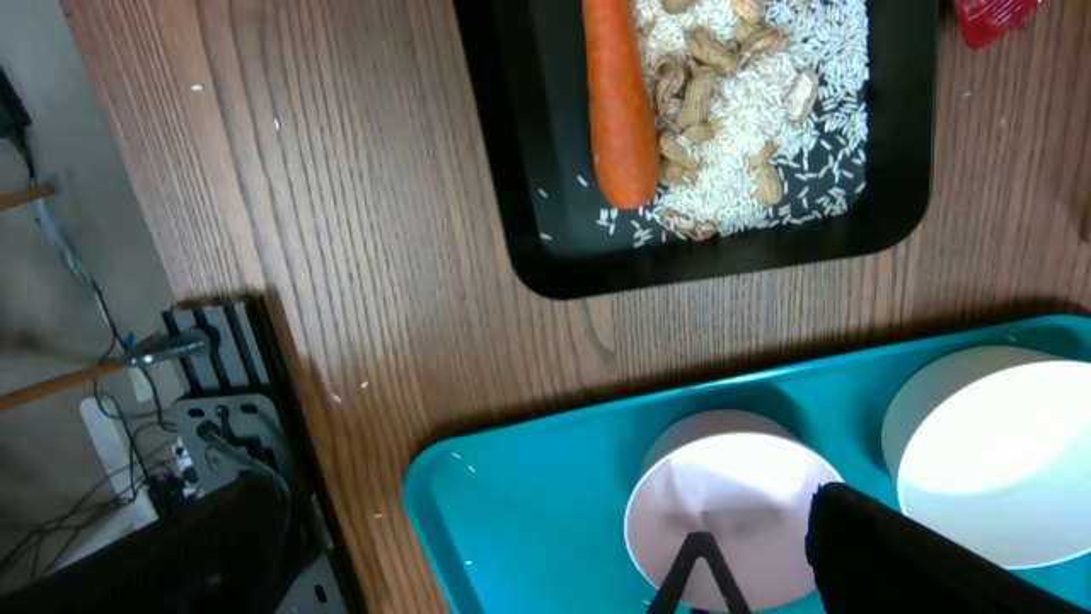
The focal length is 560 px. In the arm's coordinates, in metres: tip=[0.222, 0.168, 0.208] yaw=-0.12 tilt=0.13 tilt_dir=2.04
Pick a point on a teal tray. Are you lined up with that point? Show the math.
Teal tray: pixel (517, 488)
Where the gripper would land: (576, 235)
Gap right in the image ~ -0.033 m
Gap up in the image ~ -0.166 m
Image right, in the arm's axes = (cos(yaw), sin(yaw)) = (cos(-0.12), sin(-0.12)) = (0.993, -0.120)
Image up, in the arm's axes = (-sin(yaw), cos(yaw)) = (0.120, 0.993)
Move = gap right * image right + gap up * image up = -0.033 * (0.993, -0.120) + (-0.166) * (0.120, 0.993) = (-0.053, -0.161) m
New position = tip + move = (0.222, 0.168) + (-0.053, -0.161) = (0.169, 0.007) m
Length of the move = sqrt((-0.053)**2 + (-0.161)**2) = 0.169 m
Lined up (within 0.02 m)? 0.169 >= 0.02, so no
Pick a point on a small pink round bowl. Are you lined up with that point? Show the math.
Small pink round bowl: pixel (733, 478)
Where the gripper would land: (576, 235)
Gap right in the image ~ 0.099 m
Gap up in the image ~ -0.145 m
Image right, in the arm's axes = (cos(yaw), sin(yaw)) = (cos(-0.12), sin(-0.12)) = (0.993, -0.120)
Image up, in the arm's axes = (-sin(yaw), cos(yaw)) = (0.120, 0.993)
Move = gap right * image right + gap up * image up = 0.099 * (0.993, -0.120) + (-0.145) * (0.120, 0.993) = (0.081, -0.156) m
New position = tip + move = (0.222, 0.168) + (0.081, -0.156) = (0.303, 0.012) m
Length of the move = sqrt(0.081**2 + (-0.156)**2) = 0.176 m
Lined up (within 0.02 m)? 0.176 >= 0.02, so no
